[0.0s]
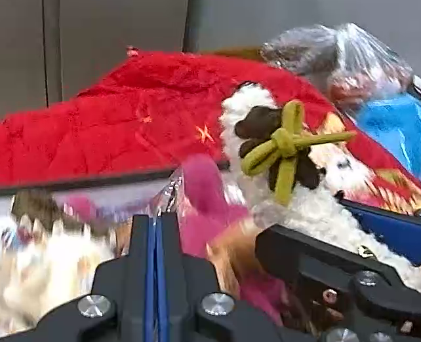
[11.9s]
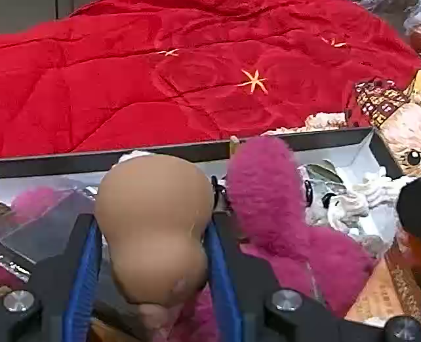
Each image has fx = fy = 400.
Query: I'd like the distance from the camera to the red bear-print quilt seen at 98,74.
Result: About 28.8cm.
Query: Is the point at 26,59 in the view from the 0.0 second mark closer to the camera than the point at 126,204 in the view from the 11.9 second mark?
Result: No.
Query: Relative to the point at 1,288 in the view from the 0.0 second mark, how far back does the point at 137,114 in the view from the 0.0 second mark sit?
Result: About 28.2cm.
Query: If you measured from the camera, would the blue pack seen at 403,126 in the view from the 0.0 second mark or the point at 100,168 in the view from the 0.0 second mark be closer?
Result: The point at 100,168 in the view from the 0.0 second mark.
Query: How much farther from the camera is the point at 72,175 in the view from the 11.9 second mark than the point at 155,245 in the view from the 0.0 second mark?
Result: 8.9cm.
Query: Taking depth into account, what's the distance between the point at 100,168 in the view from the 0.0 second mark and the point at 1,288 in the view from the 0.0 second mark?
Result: About 22.0cm.
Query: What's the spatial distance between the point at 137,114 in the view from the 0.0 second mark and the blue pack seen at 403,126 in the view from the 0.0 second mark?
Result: About 34.7cm.
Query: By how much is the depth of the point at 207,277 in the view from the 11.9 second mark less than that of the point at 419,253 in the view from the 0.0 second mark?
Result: 2.7cm.
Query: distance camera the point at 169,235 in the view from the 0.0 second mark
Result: About 11.1cm.
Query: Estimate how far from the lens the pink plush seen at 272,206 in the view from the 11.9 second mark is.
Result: About 16.6cm.
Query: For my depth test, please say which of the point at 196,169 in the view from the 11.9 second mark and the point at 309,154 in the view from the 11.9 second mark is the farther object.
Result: The point at 309,154 in the view from the 11.9 second mark.
